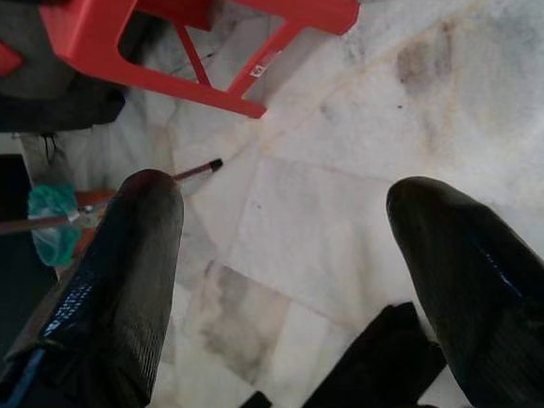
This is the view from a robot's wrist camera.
Q: What's the spatial distance between pixel [380, 116] and pixel [300, 336]? (in cm)
A: 49.3 centimeters.
Q: For this image, determine the depth of pixel [300, 336]. (in cm)
A: 83.9 centimeters.
Q: Give an estimate of the distance between pixel [504, 25] and pixel [543, 159]. (in cm)
A: 21.4 centimeters.
Q: Quick one: depth of pixel [274, 355]? (in cm)
A: 89.7 centimeters.
